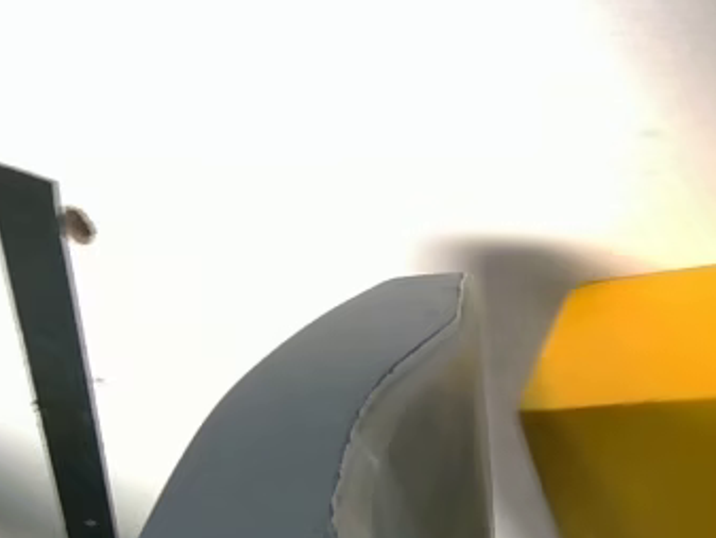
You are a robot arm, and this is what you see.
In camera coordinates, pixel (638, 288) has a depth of 139 millimetres.
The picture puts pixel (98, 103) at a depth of 178 millimetres.
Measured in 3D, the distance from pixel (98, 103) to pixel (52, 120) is 14 millimetres.
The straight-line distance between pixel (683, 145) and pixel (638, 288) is 25 millimetres.
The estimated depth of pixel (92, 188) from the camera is 190 millimetres.
